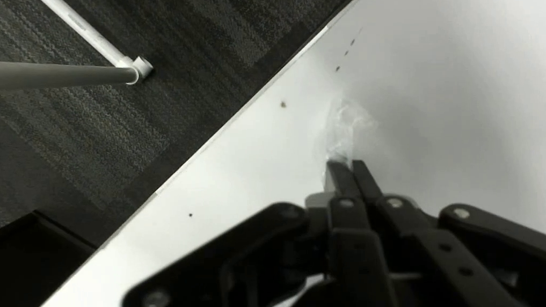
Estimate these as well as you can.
Operator: Could you estimate how far pixel (514, 62) is from the camera?
Robot: 18.2 cm.
Operator: Work out how far pixel (410, 97) is from the camera's viewpoint.
Robot: 18.1 cm.
Operator: How far is pixel (412, 275) from where the picture was taken?
Robot: 9.7 cm.
Operator: If I'm looking through this camera, how far away is pixel (389, 164)?
Robot: 18.4 cm.
Operator: Depth to pixel (283, 75), please.
Robot: 17.5 cm.
Operator: Pixel (522, 202) is how far from the camera?
Robot: 19.1 cm.
Operator: Can you measure pixel (515, 89) to pixel (514, 62)?
Robot: 1.2 cm.
